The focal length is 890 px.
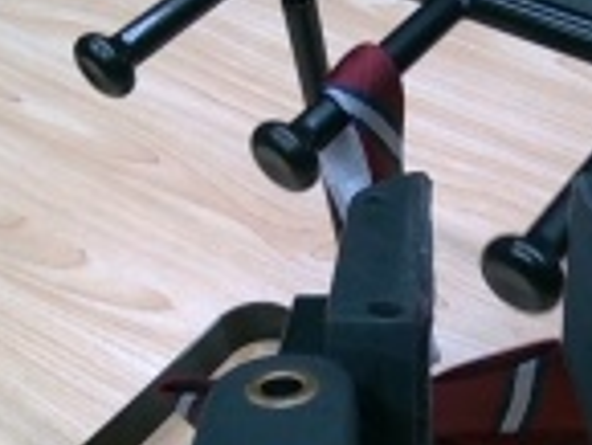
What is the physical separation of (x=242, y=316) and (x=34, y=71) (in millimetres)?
241

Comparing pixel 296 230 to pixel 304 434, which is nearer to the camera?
pixel 304 434

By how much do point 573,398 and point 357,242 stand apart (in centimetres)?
9.0

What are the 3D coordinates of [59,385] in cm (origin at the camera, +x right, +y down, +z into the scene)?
(-8.7, 6.2, 35.0)

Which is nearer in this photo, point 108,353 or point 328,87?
point 328,87

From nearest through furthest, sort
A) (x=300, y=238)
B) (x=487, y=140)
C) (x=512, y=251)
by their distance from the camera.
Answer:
1. (x=512, y=251)
2. (x=300, y=238)
3. (x=487, y=140)

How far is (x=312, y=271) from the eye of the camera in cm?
37.1

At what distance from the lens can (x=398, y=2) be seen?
500 millimetres

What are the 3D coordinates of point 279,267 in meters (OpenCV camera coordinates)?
(-0.005, 0.019, 0.375)

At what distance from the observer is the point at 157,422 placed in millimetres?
317

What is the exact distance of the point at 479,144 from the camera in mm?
410

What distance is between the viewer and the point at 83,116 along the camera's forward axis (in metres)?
0.47

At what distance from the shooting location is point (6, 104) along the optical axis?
0.48 metres

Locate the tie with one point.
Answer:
(365, 108)

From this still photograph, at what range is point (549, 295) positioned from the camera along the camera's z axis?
97 mm

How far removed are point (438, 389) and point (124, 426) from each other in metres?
0.15

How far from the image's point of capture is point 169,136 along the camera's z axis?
44.6cm

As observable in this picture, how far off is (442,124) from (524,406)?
271 millimetres
